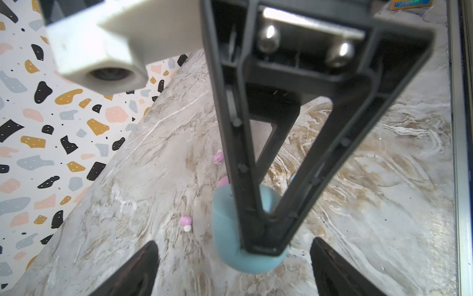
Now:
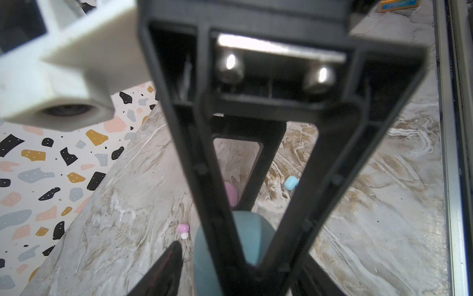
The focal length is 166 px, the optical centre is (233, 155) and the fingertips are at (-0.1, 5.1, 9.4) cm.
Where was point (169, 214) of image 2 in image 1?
[171, 207]
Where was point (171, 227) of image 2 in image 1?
[173, 219]
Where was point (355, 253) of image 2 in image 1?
[362, 251]
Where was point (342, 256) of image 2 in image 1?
[348, 254]
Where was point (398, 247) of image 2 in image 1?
[405, 246]
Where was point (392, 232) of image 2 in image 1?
[400, 231]
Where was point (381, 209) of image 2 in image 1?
[389, 208]
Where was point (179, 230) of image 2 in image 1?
[181, 222]
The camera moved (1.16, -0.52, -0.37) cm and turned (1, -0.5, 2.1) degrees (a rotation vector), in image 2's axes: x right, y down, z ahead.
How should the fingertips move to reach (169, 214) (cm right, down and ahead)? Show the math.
Match in image 1: (171, 207)
Lens distortion: small
With the camera's turn undone = (171, 207) rotated by (-1, 0.5, -2.1) degrees = (174, 212)
Disparity in x = 174 − 169 = 5 px, too small to triangulate
Estimated depth ≈ 32.6 cm
Right of the camera ≈ -12.5 cm
Down from the camera ≈ 10.8 cm
From the fingertips = (right, down, depth) − fingertips = (-12.5, 10.8, 32.6) − (-0.1, 5.1, 9.4) = (-12.4, 5.7, 23.2) cm
If I closed now, would that point be between the fingertips? no
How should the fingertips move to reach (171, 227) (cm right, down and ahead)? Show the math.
Match in image 1: (173, 219)
Lens distortion: small
With the camera's turn undone = (173, 219) rotated by (-1, 0.5, -2.1) degrees = (177, 224)
Disparity in x = 177 − 171 = 6 px, too small to triangulate
Estimated depth ≈ 30.9 cm
Right of the camera ≈ -11.5 cm
Down from the camera ≈ 12.4 cm
From the fingertips = (right, down, depth) − fingertips = (-11.5, 12.4, 30.9) − (-0.1, 5.1, 9.4) = (-11.4, 7.3, 21.5) cm
If I closed now, would that point be between the fingertips? no
